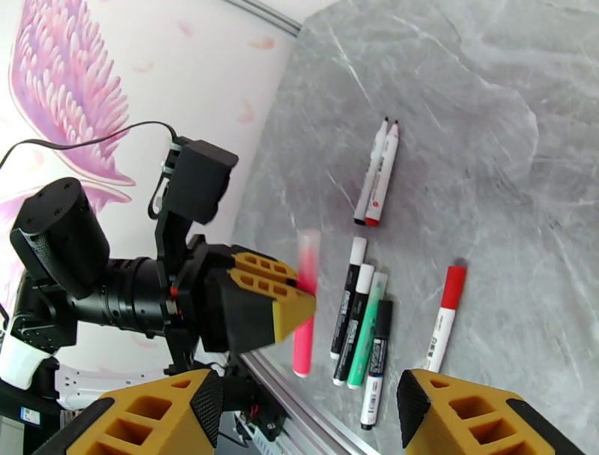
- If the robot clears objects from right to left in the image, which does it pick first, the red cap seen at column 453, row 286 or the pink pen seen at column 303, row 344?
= the red cap
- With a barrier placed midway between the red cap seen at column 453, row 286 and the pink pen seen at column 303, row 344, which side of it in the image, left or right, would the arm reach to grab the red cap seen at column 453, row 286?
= right
